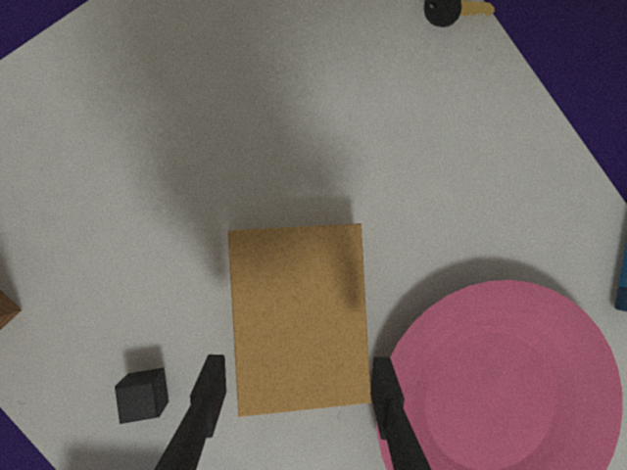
left/right shift for the key located at (x=453, y=11):
0.09 meters right.
left/right shift for the plate located at (x=508, y=382):
0.12 meters right.
left/right shift for the block located at (x=141, y=396):
0.08 meters left.
left/right shift for point (x=132, y=276):
0.09 meters left.
